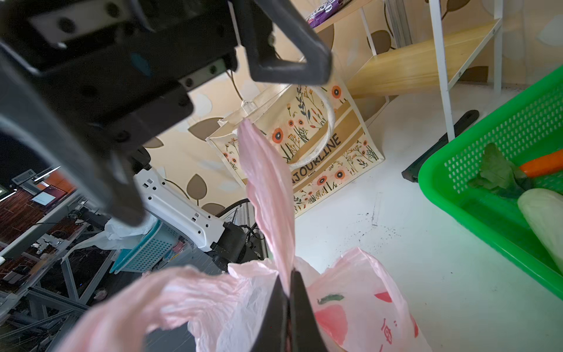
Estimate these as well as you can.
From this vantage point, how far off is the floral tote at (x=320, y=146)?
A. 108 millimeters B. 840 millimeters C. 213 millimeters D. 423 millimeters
D

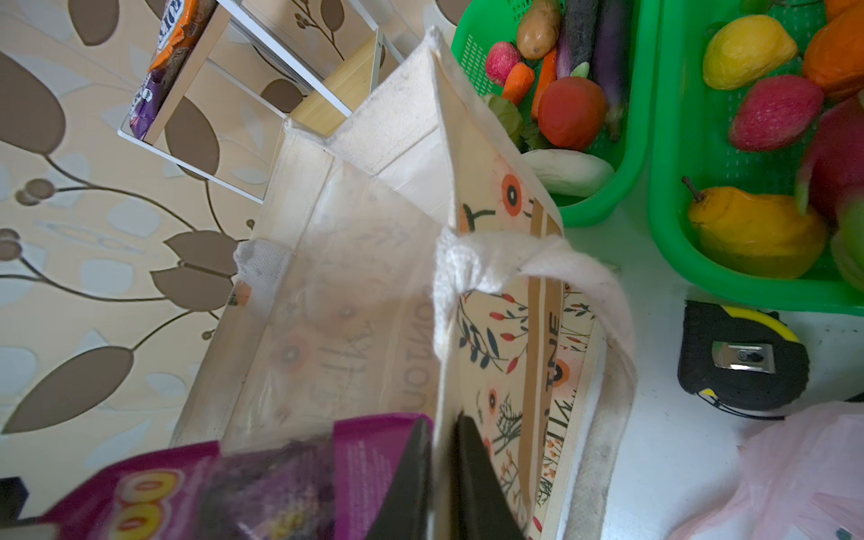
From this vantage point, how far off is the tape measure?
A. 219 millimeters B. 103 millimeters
A

